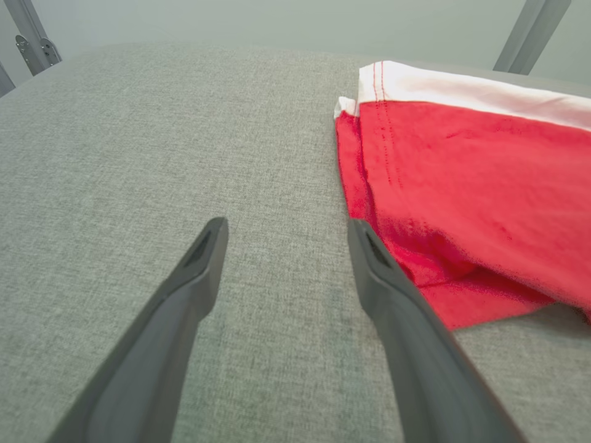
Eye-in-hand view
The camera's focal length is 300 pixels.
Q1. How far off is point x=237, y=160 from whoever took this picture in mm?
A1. The camera is separated from point x=237, y=160 by 178 mm.

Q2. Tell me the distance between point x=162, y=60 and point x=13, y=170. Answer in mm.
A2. A straight line from point x=162, y=60 to point x=13, y=170 would be 171 mm long.

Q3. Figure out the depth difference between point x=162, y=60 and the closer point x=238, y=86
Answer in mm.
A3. Measured from the camera, point x=162, y=60 sits behind point x=238, y=86 by 37 mm.

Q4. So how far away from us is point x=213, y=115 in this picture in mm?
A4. The distance from the camera to point x=213, y=115 is 209 mm.

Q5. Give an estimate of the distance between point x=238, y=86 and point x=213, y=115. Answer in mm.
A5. As the crow flies, point x=238, y=86 to point x=213, y=115 is 48 mm.

